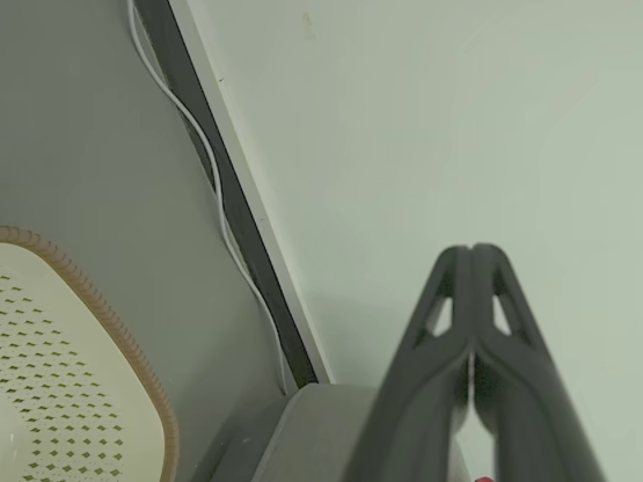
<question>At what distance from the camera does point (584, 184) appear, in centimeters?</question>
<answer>44.4 cm.</answer>
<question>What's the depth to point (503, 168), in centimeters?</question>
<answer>47.2 cm.</answer>
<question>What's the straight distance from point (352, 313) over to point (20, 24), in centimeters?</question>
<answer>40.7 cm.</answer>
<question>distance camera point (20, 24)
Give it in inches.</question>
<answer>16.9 in.</answer>
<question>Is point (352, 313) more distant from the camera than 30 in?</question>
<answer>No.</answer>
